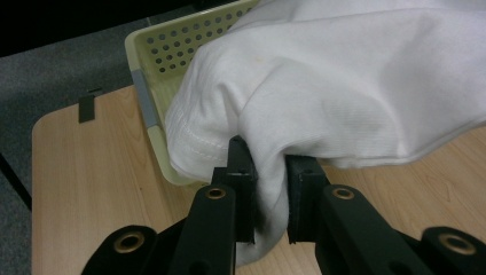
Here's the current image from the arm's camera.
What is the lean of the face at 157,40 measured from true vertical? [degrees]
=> About 6 deg
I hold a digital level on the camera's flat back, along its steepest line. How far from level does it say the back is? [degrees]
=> About 31 deg
